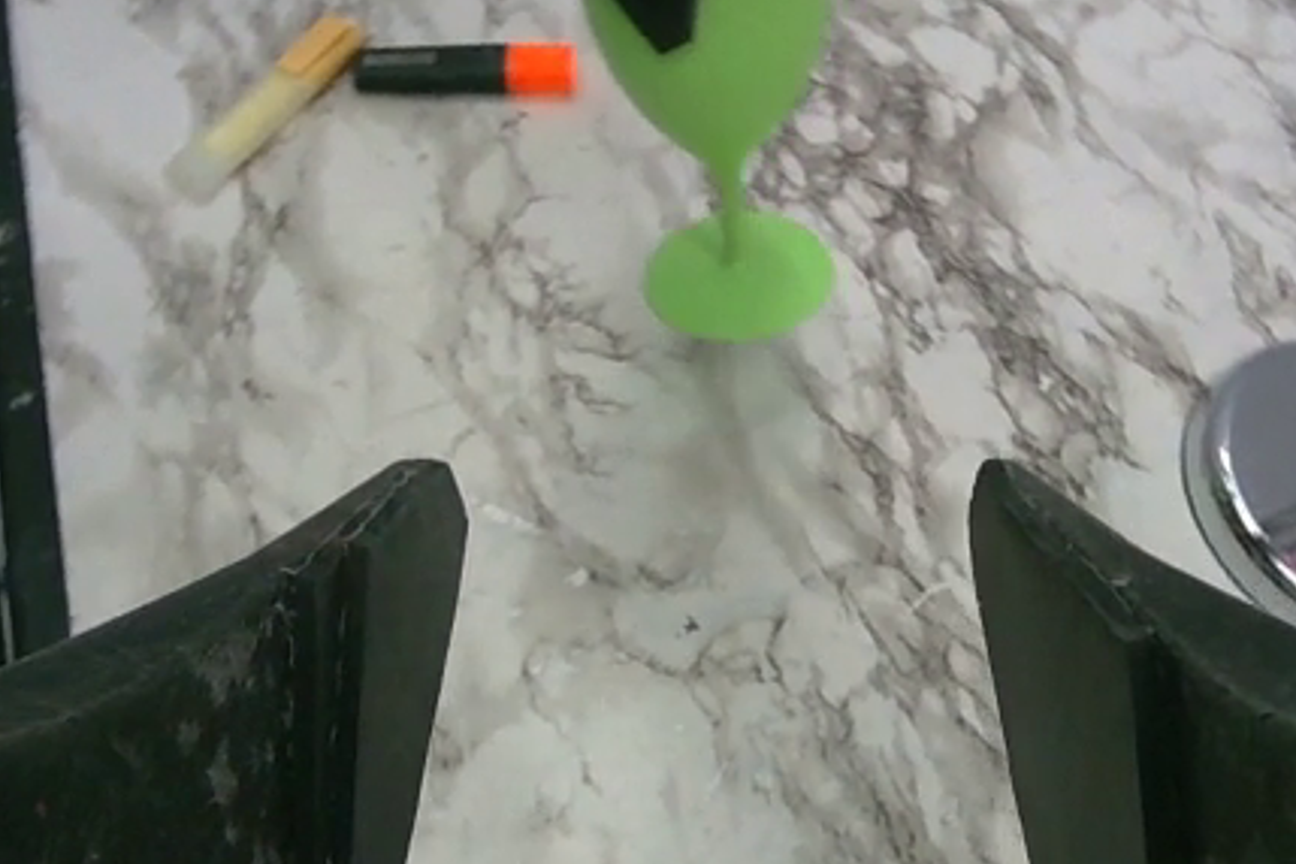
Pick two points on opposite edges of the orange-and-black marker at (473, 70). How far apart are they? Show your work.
Physical size ≈ 10.3 cm
Edge pixels: (357, 70), (575, 70)
Size in the image = 575 - 357 = 218 px
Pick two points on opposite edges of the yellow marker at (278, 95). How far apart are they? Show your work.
Physical size ≈ 11.7 cm
Edge pixels: (178, 191), (353, 24)
Size in the image = √((353 - 178)² + (191 - 24)²) = 242 px
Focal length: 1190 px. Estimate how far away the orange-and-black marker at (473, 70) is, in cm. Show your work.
Distance = focal length · physical size / size in the image = 1190 · 10.3 / 218 = 56.2 cm
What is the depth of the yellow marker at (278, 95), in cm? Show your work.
Distance = focal length · physical size / size in the image = 1190 · 11.7 / 242 = 57.5 cm
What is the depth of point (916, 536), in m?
0.482
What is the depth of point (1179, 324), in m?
0.559
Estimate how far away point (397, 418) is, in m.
0.480
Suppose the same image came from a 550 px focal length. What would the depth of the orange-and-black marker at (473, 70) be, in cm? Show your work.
Distance = focal length · physical size / size in the image = 550 · 10.3 / 218 = 26.0 cm
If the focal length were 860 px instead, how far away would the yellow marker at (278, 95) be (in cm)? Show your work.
Distance = focal length · physical size / size in the image = 860 · 11.7 / 242 = 41.6 cm
